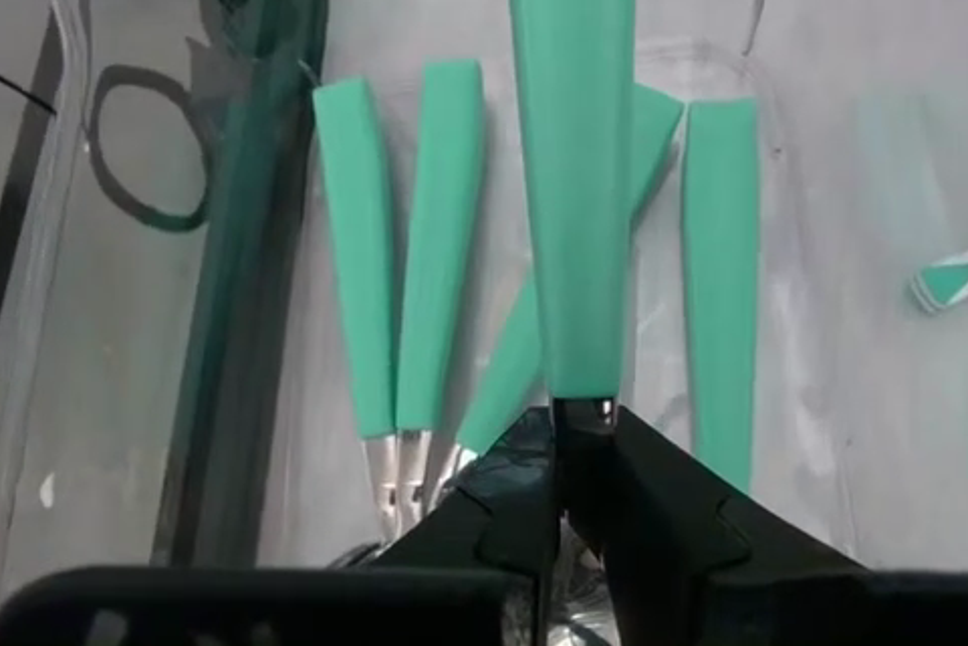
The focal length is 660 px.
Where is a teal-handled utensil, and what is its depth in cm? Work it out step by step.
Location: (450, 140)
Opposite edges: (404, 294), (458, 299)
Apparent size = sqrt((458 - 404)^2 + (299 - 294)^2) = 54 px
Real size: about 1.5 cm
Distance from the camera = focal length * real size / apparent size = 660 * 1.5 / 54 = 18.3 cm
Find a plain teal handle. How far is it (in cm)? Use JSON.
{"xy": [351, 144], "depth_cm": 18.8}
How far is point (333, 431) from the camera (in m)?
0.176
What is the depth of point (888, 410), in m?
0.159
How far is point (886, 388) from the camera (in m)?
0.161
